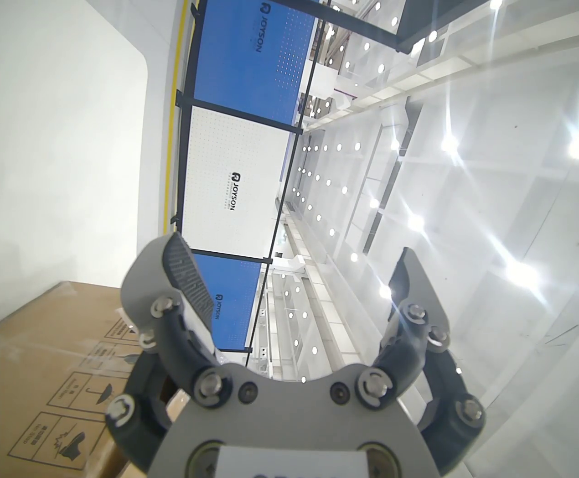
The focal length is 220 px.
In terms of distance to the camera, between point (525, 233) and point (162, 134) the larger belongs to point (525, 233).
The estimated depth of point (278, 71) from the camera is 186 cm.
The depth gap between point (59, 195) and the farther point (243, 34) is 145 cm.
Relative to the camera, point (278, 169) sits at a depth of 226 cm.
A straight line from point (278, 169) to point (525, 233) would be 627 cm long.
The distance from point (196, 35) to point (243, 34) is 38 cm.
Point (196, 35) appears at a camera distance of 166 cm.
The 3D distance between point (59, 195) and point (162, 134) comes to 175 cm.
